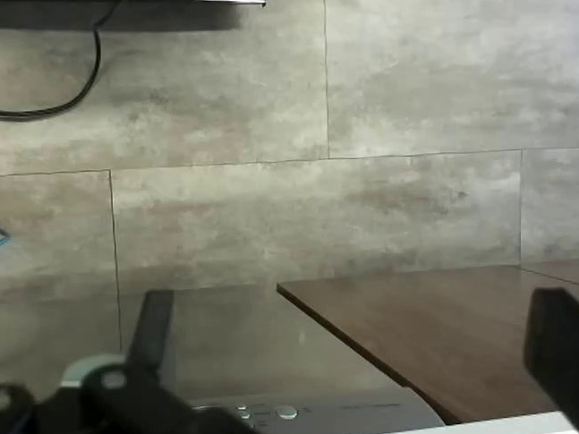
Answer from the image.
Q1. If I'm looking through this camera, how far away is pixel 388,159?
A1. roughly 4.7 ft

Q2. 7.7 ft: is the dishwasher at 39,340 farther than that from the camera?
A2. nope

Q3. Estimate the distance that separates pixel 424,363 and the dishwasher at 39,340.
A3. roughly 1.8 ft

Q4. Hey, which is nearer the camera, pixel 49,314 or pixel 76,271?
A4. pixel 49,314

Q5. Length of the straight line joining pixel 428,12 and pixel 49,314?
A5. roughly 3.2 ft

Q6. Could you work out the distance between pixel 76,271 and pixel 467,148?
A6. roughly 2.9 ft

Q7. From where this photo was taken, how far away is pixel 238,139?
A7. roughly 4.4 ft

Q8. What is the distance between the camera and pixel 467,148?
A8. roughly 4.9 ft

